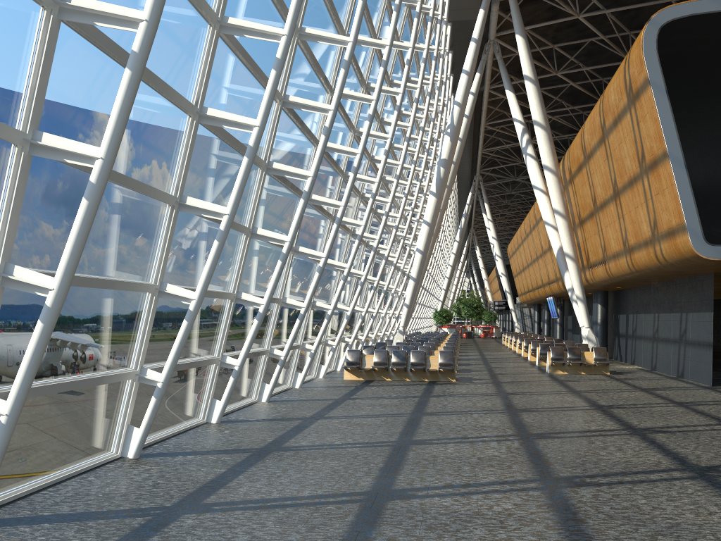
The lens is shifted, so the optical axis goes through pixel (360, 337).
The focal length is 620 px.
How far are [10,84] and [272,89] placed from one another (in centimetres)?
327

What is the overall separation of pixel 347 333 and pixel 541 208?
35.0ft

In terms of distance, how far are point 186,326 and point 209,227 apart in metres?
1.92

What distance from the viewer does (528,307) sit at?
2324 inches

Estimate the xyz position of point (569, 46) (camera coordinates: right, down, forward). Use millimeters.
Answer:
(11939, -16679, 35500)

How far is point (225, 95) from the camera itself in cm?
842

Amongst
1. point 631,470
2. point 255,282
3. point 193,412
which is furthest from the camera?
point 255,282

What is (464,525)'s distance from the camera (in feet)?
17.7

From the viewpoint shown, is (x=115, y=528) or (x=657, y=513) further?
(x=657, y=513)

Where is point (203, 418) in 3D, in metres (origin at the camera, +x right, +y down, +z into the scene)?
(-2.70, 1.38, 10.66)

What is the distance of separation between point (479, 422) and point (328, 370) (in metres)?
10.4

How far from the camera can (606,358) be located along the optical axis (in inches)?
793

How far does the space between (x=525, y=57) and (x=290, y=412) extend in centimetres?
1736

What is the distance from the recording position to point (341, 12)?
12.3 metres

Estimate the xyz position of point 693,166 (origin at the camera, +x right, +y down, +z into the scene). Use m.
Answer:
(9.98, -5.13, 18.58)

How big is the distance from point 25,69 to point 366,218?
35.8ft

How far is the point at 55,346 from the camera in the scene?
246 inches

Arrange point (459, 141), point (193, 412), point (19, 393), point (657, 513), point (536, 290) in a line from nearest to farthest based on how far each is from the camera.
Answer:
1. point (19, 393)
2. point (657, 513)
3. point (193, 412)
4. point (459, 141)
5. point (536, 290)

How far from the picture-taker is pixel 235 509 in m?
5.81

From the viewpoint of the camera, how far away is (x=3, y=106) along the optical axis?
15.9 feet

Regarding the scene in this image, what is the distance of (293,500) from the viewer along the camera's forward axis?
6104mm

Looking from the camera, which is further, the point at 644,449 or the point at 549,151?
the point at 549,151
